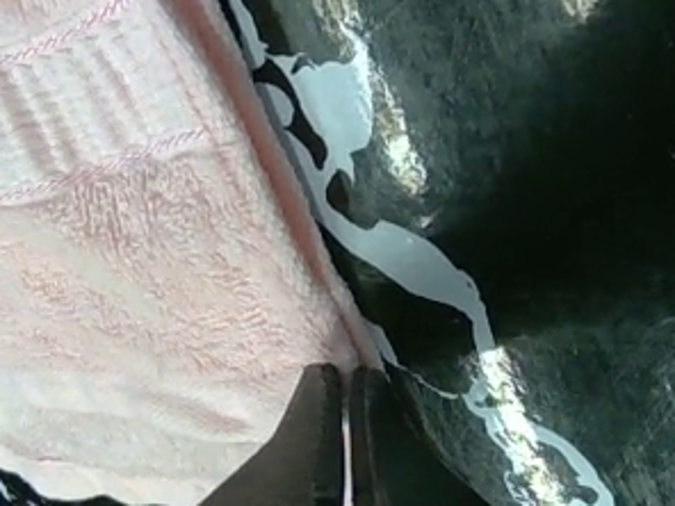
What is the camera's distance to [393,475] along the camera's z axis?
0.096 m

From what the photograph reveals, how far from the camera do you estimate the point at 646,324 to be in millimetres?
118

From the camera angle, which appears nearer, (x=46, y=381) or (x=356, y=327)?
(x=356, y=327)

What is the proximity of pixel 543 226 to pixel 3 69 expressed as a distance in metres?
0.089

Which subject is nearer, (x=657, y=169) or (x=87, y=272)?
(x=657, y=169)

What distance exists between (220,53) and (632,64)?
57 mm

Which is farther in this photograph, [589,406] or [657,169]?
[589,406]

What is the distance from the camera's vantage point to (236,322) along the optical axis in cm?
16.0

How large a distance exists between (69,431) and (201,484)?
0.041 metres

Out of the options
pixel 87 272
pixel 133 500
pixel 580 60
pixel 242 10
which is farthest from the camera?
pixel 133 500

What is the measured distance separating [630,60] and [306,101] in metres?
0.046

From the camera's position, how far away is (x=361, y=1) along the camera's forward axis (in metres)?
0.112

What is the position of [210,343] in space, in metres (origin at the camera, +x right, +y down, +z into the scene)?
(-0.024, 0.017, 0.167)

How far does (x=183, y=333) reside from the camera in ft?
0.556

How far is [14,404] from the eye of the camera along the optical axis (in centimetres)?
23.1

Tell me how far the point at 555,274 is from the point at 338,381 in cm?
3.9

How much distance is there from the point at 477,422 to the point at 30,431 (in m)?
0.139

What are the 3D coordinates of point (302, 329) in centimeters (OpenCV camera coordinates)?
(-0.6, 1.3, 15.2)

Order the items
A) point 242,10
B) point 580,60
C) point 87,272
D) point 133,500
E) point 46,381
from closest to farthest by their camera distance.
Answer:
1. point 580,60
2. point 242,10
3. point 87,272
4. point 46,381
5. point 133,500

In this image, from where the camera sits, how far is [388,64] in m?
0.115

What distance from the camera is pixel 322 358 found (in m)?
0.154

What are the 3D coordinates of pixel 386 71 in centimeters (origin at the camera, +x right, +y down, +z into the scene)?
(0.6, -2.3, 11.6)

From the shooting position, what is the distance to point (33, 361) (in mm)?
208
